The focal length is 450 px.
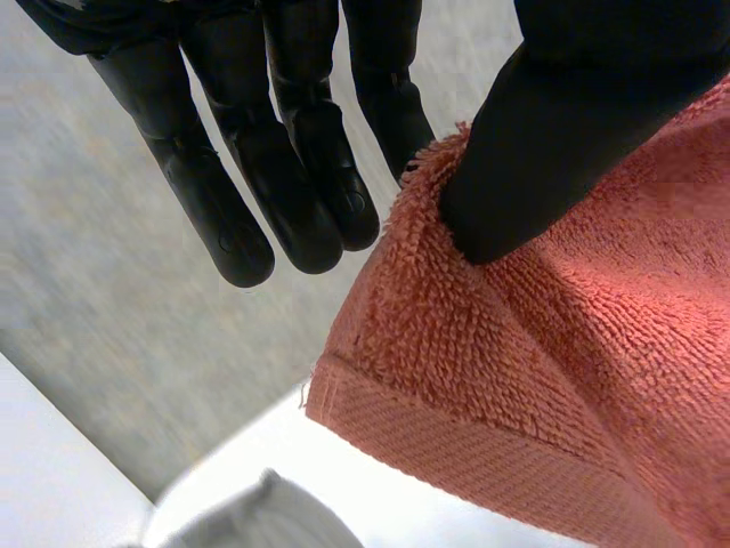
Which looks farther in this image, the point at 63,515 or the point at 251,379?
the point at 251,379

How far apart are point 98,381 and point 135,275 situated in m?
0.16

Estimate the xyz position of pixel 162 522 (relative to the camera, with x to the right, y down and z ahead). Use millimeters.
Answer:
(-270, 324, 589)

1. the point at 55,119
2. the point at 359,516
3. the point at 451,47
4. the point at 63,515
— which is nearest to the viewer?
the point at 359,516

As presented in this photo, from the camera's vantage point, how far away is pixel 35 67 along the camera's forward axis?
566 millimetres

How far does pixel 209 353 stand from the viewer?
0.67 metres

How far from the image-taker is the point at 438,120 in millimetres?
706

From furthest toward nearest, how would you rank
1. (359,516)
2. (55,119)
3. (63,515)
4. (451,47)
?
(451,47) > (55,119) > (63,515) > (359,516)

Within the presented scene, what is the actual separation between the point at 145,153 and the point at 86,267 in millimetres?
177

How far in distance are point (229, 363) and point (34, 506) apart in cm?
27.5

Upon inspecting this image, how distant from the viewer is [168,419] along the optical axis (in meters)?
0.67

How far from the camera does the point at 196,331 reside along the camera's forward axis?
659mm

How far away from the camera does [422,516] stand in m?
0.33

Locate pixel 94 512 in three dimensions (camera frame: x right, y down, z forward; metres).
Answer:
(-0.333, 0.287, 0.543)

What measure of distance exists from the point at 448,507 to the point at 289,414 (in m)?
0.35

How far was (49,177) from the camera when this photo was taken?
23.06 inches

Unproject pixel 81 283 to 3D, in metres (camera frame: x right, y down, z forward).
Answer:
(-0.392, 0.008, 0.612)

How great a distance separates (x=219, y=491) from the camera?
0.56 metres

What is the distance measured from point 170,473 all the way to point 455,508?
52.6cm

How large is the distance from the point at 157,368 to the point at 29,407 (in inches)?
6.14

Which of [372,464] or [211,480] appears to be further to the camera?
[211,480]

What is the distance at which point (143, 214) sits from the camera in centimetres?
61.9

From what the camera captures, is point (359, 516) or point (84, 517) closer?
point (359, 516)
